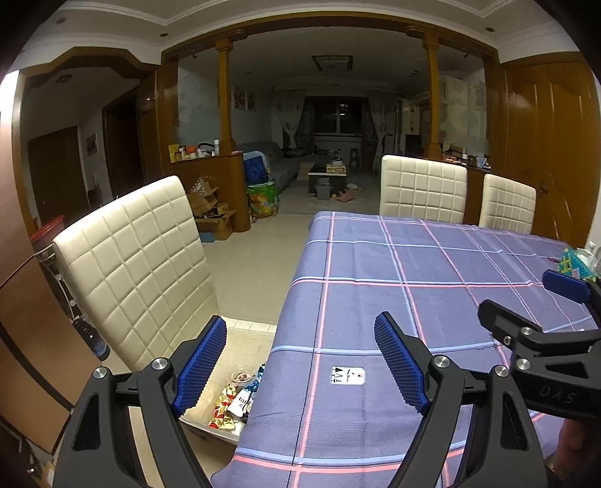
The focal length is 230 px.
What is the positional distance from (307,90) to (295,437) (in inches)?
247.89

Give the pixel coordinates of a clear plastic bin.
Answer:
[240, 334]

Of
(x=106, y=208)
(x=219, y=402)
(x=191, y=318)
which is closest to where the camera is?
(x=106, y=208)

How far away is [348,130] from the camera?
5.16 metres

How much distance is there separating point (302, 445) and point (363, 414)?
3.11 inches

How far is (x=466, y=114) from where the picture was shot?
1699 mm

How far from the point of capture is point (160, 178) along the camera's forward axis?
220.6 centimetres

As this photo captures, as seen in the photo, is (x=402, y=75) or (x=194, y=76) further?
(x=402, y=75)

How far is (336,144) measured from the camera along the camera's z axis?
17.466 feet

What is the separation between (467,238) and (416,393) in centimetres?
72.7

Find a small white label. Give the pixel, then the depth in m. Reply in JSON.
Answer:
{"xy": [348, 375], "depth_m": 0.265}

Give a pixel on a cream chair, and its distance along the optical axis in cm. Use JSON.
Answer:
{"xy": [143, 270], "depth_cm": 43.5}

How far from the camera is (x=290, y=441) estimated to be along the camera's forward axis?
0.19m

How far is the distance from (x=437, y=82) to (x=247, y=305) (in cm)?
255.7

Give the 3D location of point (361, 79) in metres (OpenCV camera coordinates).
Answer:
(1.393, -4.005, 4.010)

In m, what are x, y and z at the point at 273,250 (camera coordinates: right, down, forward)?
(-0.254, -0.039, 2.149)

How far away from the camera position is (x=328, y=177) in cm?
336.4

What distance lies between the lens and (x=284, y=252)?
83.21 inches

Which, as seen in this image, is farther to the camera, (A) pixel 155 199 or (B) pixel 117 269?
(A) pixel 155 199

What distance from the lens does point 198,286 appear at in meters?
0.63
